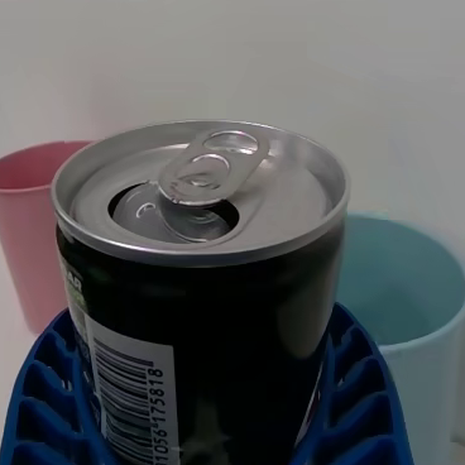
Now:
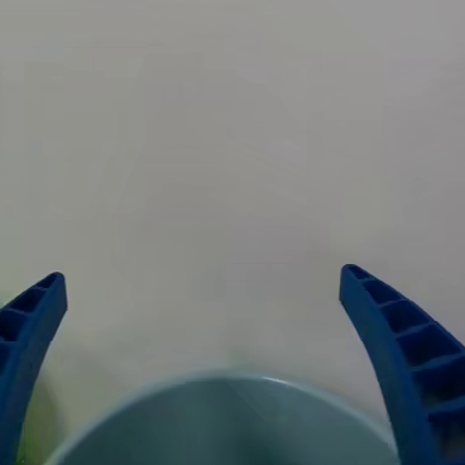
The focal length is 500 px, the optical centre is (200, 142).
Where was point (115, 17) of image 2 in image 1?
[319, 19]
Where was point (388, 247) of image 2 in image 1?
[457, 143]
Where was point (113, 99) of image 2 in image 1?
[314, 61]
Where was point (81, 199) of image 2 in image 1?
[290, 117]
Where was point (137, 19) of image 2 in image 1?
[330, 20]
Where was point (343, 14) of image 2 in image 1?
[434, 18]
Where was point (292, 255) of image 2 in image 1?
[405, 149]
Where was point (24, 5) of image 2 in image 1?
[273, 13]
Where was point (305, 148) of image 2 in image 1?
[413, 87]
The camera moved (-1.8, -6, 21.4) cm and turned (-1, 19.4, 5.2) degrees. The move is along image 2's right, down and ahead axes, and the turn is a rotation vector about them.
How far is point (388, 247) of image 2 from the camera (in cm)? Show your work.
Same point in image 1: (457, 143)
Lens distortion: small
Corrected for the turn = (457, 143) rotated by (1, -19.4, -5.2) degrees = (268, 121)
Shift in y = 121 - 247 = -126 px
Pixels from centre = 121 - 142 = -21 px
Depth = (focal length × move down - pixels from centre × move ahead) / shift = (500 × (-6) - (-21) × 21.4) / (-126) = (-3000 - (-449.4)) / (-126) = -2550.6 / (-126) = 20.2 cm
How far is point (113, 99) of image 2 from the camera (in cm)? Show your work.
Same point in image 1: (314, 61)
Lens distortion: small
Corrected for the turn = (314, 61) rotated by (1, -19.4, -5.2) degrees = (135, 51)
Shift in y = 51 - 99 = -48 px
Pixels from centre = 51 - 142 = -91 px
Depth = (focal length × move down - pixels from centre × move ahead) / shift = (500 × (-6) - (-91) × 21.4) / (-48) = (-3000 - (-1947.4)) / (-48) = -1052.6 / (-48) = 21.9 cm
